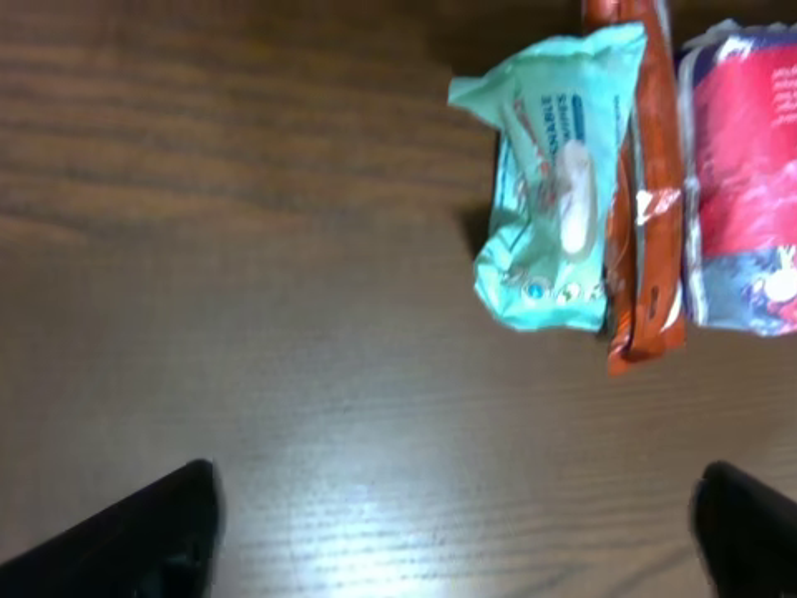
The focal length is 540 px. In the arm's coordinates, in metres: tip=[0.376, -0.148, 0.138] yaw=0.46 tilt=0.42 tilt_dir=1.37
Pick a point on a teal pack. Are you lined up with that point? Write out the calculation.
Teal pack: at (560, 183)
Spot straight below the gripper: (364, 333)
Error right in the image: about 0.067 m
Error up in the image: about 0.063 m
Image right, in the arm's axes = (cos(yaw), sin(yaw)) = (cos(0.46), sin(0.46)) = (0.896, 0.444)
Image up, in the arm's axes = (-sin(yaw), cos(yaw)) = (-0.444, 0.896)
Move = error right * image right + error up * image up = 0.067 * (0.896, 0.444) + 0.063 * (-0.444, 0.896) = (0.032, 0.086) m
New position = tip + move = (0.376, -0.148) + (0.032, 0.086) = (0.408, -0.062) m
Length of the move = sqrt(0.032^2 + 0.086^2) = 0.092 m
Lined up (within 0.02 m)? 0.092 >= 0.02, so no
